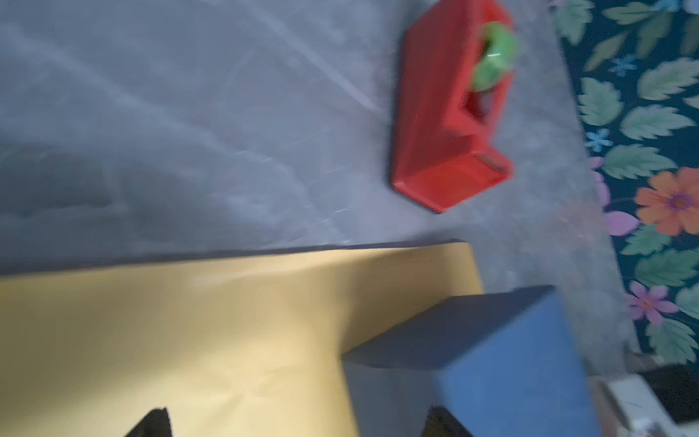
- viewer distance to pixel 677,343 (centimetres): 53.7
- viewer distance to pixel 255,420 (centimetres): 16.0
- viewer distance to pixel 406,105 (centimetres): 27.6
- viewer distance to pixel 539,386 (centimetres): 19.6
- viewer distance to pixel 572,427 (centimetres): 20.9
